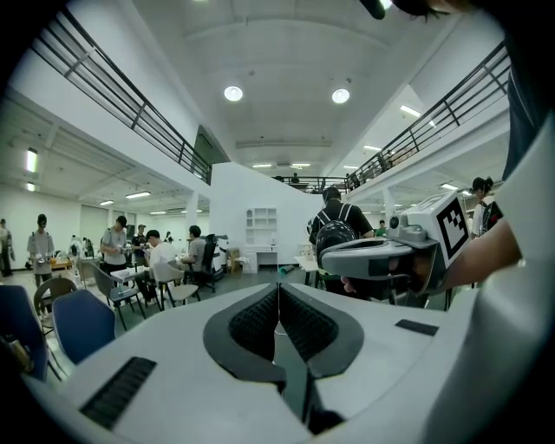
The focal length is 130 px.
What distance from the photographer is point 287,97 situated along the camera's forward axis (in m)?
4.004

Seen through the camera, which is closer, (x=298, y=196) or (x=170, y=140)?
(x=170, y=140)

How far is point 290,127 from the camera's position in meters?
5.749

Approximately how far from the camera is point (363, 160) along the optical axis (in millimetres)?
7639

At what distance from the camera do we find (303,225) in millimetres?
4577

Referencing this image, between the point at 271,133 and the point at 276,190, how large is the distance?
12.582 ft

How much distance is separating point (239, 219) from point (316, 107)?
18.192 feet

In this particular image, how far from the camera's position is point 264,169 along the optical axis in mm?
9306

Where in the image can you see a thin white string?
(278, 303)

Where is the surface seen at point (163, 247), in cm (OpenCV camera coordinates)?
(-174.3, 42.5, 161.3)

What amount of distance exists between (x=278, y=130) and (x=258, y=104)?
72.10 inches

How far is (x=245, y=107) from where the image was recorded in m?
4.417

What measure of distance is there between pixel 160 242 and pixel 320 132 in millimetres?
7671

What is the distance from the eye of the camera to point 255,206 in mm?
4446

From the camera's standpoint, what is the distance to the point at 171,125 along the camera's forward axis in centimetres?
232.8

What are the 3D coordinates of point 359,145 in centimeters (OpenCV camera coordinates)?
(454.9, -415.8, 604.1)

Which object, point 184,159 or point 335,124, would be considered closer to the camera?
point 184,159
